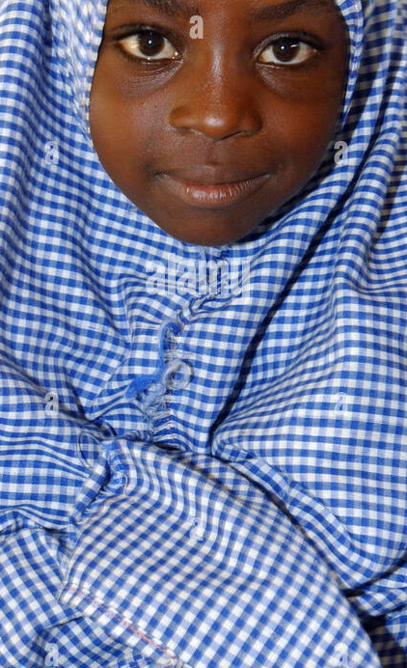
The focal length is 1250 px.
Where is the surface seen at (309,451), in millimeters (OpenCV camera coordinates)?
(60, 67, 712)

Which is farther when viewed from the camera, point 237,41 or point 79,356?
point 79,356

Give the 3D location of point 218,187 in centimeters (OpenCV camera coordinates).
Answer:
(1, -8, 70)

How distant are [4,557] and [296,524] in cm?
17

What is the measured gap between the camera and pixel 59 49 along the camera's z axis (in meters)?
0.79

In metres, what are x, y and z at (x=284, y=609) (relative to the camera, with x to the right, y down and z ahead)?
(0.04, 0.14, 0.66)

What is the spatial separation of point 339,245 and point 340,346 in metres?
0.08

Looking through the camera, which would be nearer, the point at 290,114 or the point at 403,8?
the point at 290,114

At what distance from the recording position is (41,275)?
775 millimetres

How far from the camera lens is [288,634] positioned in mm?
655

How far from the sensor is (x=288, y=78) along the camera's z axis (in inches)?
27.0

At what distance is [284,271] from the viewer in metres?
0.76

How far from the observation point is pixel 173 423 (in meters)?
0.77

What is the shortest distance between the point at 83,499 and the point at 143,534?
53 millimetres

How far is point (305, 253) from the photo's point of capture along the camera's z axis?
2.55 ft

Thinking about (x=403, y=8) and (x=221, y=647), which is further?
(x=403, y=8)

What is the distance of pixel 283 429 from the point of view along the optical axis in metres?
0.72

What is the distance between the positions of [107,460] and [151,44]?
9.7 inches

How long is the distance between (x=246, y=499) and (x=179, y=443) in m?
0.08

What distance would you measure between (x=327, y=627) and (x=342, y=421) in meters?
0.12

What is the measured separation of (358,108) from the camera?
798mm
